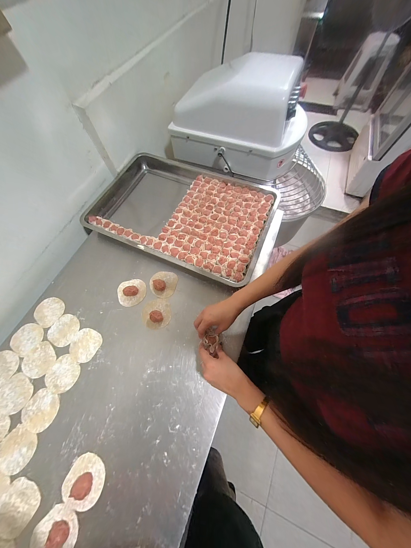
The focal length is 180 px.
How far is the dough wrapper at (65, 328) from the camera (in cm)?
49.1
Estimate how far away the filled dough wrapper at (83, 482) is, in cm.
35.9
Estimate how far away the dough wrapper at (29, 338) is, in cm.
48.7
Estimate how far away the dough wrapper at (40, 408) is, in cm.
41.9
